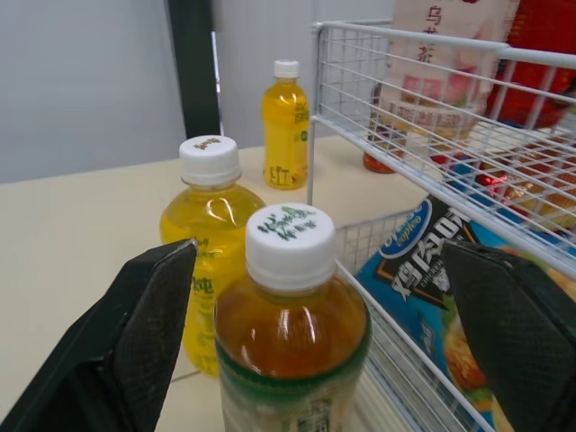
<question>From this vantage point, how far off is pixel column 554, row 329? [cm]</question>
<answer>6.1 cm.</answer>
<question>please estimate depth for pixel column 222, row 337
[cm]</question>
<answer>13.1 cm.</answer>
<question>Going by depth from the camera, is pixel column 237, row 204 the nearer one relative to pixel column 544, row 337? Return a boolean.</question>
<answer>False</answer>
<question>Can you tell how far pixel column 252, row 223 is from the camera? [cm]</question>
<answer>11.8 cm.</answer>
